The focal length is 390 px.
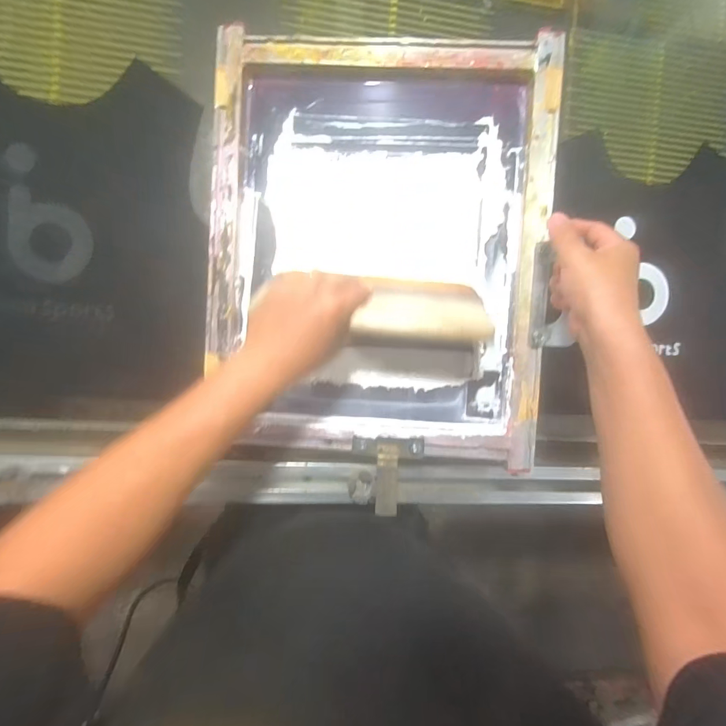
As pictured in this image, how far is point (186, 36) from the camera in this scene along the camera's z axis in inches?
18.59

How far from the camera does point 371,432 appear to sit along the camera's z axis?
1.515 ft

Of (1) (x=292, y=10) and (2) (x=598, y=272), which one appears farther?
(1) (x=292, y=10)

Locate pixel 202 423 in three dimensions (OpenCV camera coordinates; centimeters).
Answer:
(-12.8, 4.8, 30.9)

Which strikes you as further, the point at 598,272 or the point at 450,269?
the point at 450,269

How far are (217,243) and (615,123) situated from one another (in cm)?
58.1

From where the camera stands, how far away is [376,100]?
0.473m

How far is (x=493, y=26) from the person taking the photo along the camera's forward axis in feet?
1.693

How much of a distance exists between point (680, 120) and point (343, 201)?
521 mm

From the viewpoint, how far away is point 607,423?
340mm

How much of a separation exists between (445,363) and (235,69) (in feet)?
1.414

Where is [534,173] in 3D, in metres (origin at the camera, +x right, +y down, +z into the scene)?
(0.196, -0.216, 0.444)

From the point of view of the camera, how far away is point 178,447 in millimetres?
294

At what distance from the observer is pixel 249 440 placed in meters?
0.463

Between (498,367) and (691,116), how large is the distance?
490 millimetres

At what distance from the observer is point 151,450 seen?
0.928 ft

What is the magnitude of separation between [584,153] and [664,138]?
0.125m

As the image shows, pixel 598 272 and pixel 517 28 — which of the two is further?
pixel 517 28

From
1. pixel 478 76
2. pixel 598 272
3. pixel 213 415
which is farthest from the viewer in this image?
pixel 478 76

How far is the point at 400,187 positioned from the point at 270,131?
175 mm

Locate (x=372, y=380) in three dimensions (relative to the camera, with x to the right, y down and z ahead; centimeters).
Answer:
(1.2, 2.1, 48.6)

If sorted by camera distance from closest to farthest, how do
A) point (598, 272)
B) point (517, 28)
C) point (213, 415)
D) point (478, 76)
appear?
point (213, 415), point (598, 272), point (478, 76), point (517, 28)

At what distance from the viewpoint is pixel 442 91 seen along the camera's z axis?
46.2 cm
